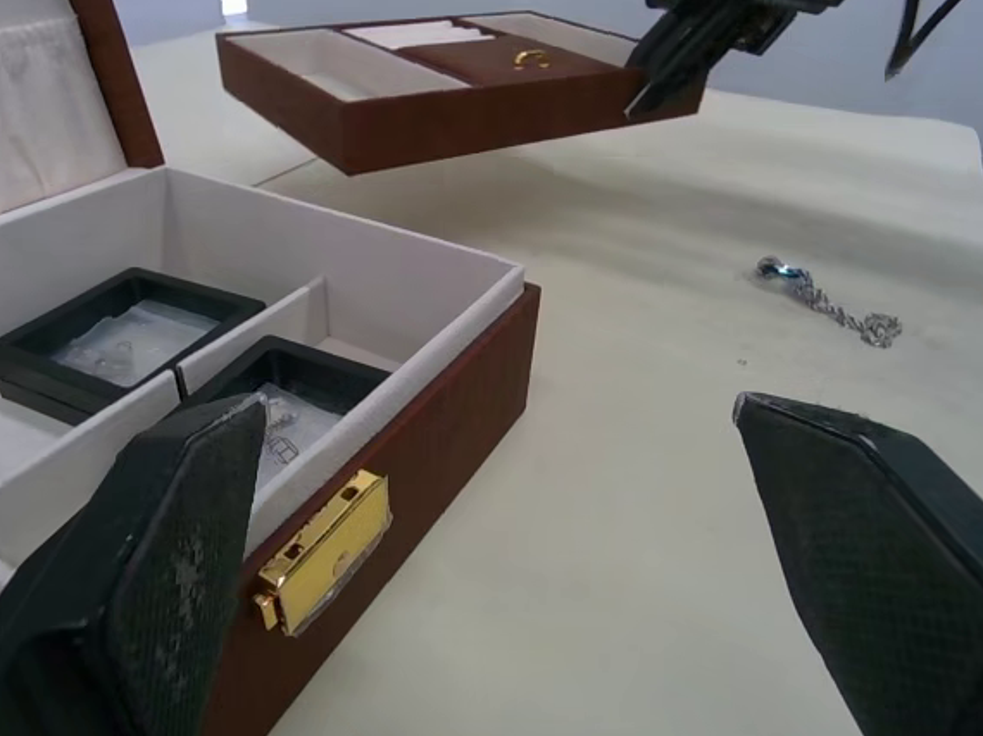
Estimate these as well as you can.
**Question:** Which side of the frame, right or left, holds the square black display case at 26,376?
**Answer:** left

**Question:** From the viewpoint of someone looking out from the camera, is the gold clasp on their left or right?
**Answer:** left

